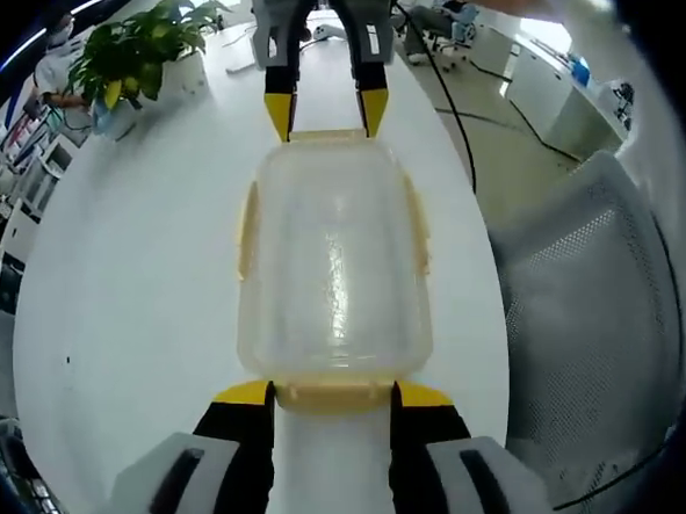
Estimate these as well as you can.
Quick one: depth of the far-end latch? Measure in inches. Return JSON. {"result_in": 7.0}
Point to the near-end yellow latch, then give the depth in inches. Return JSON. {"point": [333, 392], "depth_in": 4.2}
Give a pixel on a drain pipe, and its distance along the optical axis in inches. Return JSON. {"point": null, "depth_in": null}
